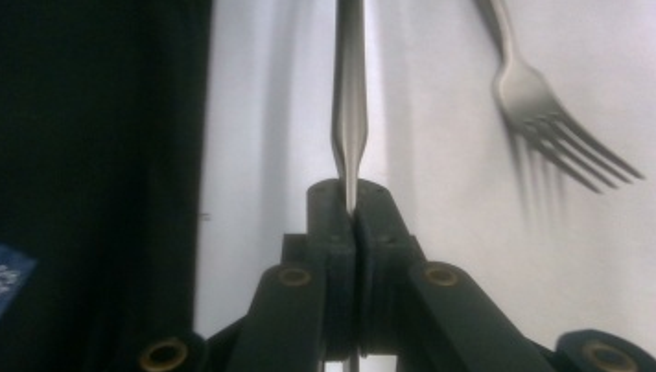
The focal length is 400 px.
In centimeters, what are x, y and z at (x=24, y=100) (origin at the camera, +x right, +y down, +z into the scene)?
(-12.2, -3.4, 15.4)

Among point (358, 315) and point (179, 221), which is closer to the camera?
point (358, 315)

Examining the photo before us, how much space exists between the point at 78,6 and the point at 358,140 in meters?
0.163

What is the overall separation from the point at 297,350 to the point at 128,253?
0.145 metres

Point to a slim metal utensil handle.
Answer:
[347, 102]

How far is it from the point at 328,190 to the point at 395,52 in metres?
0.091

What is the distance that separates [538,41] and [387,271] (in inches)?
5.82

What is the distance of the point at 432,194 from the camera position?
0.514 ft

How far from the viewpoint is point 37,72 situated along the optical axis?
159 millimetres

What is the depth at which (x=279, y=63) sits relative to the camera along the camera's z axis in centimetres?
15.9

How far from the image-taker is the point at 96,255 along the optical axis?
16.5 centimetres

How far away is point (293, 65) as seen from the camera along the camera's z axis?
160 mm

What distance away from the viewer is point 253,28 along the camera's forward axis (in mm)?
160

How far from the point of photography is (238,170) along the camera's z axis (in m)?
0.149

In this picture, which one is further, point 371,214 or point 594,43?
point 594,43

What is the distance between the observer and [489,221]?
0.516ft

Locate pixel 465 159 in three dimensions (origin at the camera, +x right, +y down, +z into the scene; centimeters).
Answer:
(5.4, -1.1, 16.1)

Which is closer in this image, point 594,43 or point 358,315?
point 358,315
